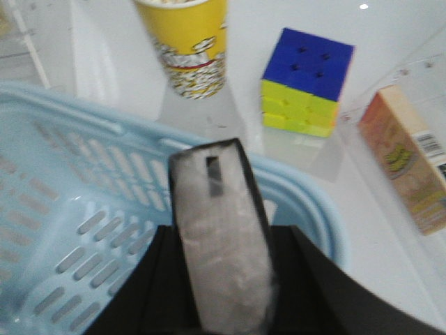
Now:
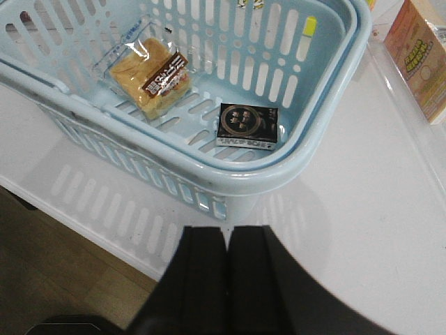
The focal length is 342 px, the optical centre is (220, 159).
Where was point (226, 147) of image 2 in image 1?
hidden
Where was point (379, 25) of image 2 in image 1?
[351, 111]
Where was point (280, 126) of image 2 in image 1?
hidden
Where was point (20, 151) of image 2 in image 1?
out of view
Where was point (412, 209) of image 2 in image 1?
out of view
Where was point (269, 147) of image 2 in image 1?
hidden
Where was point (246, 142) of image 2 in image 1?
hidden
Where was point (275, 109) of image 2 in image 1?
hidden
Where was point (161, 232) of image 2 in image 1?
out of view
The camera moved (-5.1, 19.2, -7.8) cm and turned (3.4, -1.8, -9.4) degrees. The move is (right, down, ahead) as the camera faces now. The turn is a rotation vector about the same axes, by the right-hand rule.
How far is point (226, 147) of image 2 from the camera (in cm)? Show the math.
In image 1: hidden, so can't triangulate
Estimated depth: about 43.3 cm
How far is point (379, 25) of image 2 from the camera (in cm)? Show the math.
In image 1: (351, 111)
Lens distortion: small
Corrected for the turn = (351, 111) rotated by (-3.4, 1.8, 9.4) degrees = (367, 154)
Parallax in y = 154 - 25 = 129 px
Pixels from centre = 154 - 159 = -5 px
Depth = (focal length * move down - pixels from centre * move ahead) / parallax = (342 * 19.2 - (-5) * (-7.8)) / 129 = (6566.4 - 39) / 129 = 6527.4 / 129 = 50.6 cm
